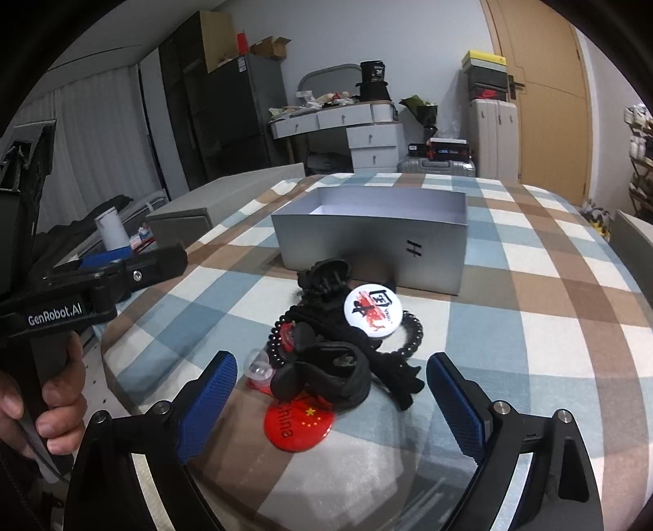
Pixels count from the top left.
The spot at column 273, row 204 to the white round badge at column 371, row 312, how far? Reply in plain English. Straight line: 422 mm.
Could you figure out which of the red round badge at column 300, row 424 and the white round badge at column 371, row 312 is farther away? Reply in plain English. The white round badge lies farther out.
how far apart the red round badge at column 300, row 424 and the spot at column 452, row 257
Reply in plain English. roughly 160 mm
The spot at column 504, row 450: more than 80 mm from the lens or not? Reply YES or NO. NO
